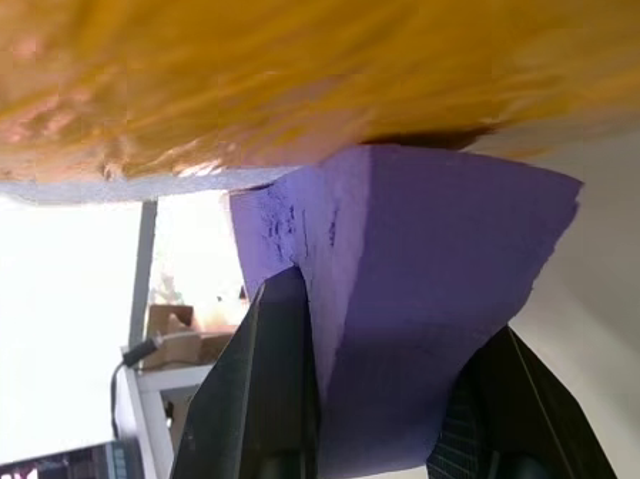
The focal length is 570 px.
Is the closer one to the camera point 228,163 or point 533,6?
point 533,6

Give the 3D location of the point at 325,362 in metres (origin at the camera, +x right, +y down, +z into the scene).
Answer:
(0.001, 0.015, 0.067)

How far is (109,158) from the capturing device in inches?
2.65

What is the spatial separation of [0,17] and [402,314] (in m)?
0.05

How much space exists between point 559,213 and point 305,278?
3.4 centimetres

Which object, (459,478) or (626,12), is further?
(459,478)

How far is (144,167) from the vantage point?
0.229ft

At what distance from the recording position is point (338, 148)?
0.201 feet

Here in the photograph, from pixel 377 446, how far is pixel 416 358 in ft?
0.06

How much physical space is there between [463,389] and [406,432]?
0.01 metres

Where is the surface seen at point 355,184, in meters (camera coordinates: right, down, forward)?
(0.004, -0.006, 0.057)

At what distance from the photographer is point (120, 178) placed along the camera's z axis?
7.4cm

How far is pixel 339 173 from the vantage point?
0.195ft

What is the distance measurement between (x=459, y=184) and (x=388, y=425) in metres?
0.03

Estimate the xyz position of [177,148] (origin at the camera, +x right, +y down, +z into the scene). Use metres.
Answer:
(-0.016, -0.010, 0.064)

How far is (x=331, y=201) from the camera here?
0.203ft

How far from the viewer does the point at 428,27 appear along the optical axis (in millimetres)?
47

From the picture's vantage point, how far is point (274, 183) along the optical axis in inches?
3.44

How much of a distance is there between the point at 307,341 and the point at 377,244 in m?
0.02

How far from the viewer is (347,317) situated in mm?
61
